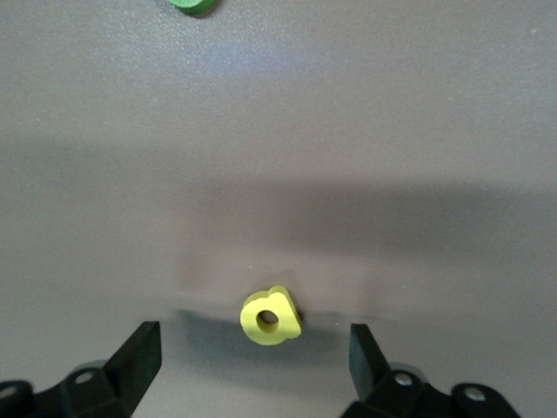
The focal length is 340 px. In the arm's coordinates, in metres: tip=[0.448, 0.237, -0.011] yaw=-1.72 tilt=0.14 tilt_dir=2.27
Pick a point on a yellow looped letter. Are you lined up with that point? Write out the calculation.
Yellow looped letter: at (271, 318)
Where the gripper would land: (258, 333)
Error right in the picture ≈ 0.007 m
Error up in the picture ≈ 0.010 m
Picture right, in the arm's axes = (cos(yaw), sin(yaw)) = (cos(-1.72), sin(-1.72)) = (-0.149, -0.989)
Picture up, in the arm's axes = (-sin(yaw), cos(yaw)) = (0.989, -0.149)
Move = error right · picture right + error up · picture up = 0.007 · (-0.149, -0.989) + 0.010 · (0.989, -0.149) = (0.009, -0.008) m
New position = tip + move = (0.448, 0.237) + (0.009, -0.008) = (0.457, 0.229) m
Length of the move = √(0.009² + (-0.008)²) = 0.012 m
Lined up (within 0.02 m)? 0.012 < 0.02, so yes
